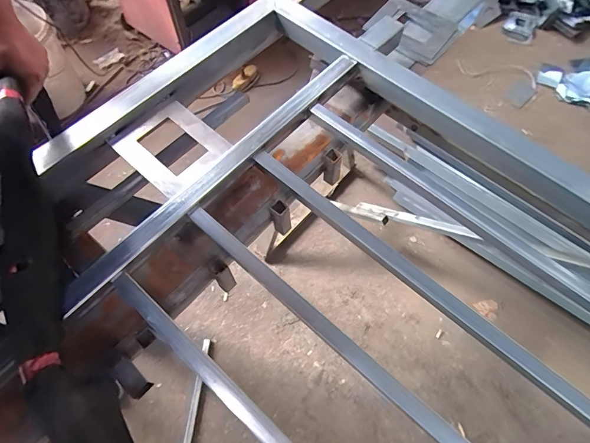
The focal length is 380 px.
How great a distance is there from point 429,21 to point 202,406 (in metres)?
1.18

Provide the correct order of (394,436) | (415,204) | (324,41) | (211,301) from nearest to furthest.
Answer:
(324,41), (394,436), (211,301), (415,204)

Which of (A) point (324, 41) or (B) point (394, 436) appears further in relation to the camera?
(B) point (394, 436)

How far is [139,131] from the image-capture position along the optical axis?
55.5cm

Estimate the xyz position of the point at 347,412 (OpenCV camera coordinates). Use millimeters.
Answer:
(161, 583, 1145)

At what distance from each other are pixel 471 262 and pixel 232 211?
1110mm

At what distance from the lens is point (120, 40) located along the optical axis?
1883 millimetres

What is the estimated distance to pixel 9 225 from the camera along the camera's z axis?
1.321ft

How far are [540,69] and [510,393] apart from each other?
5.404 feet

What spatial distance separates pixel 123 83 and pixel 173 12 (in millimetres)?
429

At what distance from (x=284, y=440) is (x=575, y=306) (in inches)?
50.09

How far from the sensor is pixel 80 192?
0.60m

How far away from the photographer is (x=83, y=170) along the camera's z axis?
0.60 meters

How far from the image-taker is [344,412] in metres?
1.15

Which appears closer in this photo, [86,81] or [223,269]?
[223,269]

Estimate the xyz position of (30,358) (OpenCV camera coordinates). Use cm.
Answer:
(-25.1, 13.1, 35.7)

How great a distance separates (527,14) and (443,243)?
1446 mm

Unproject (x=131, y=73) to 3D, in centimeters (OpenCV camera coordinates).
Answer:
(-78.6, -70.9, 180.1)

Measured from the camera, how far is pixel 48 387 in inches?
12.77

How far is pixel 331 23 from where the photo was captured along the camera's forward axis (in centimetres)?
62.7

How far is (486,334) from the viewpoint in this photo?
1.400 feet

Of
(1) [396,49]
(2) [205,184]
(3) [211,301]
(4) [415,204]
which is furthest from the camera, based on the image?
(4) [415,204]
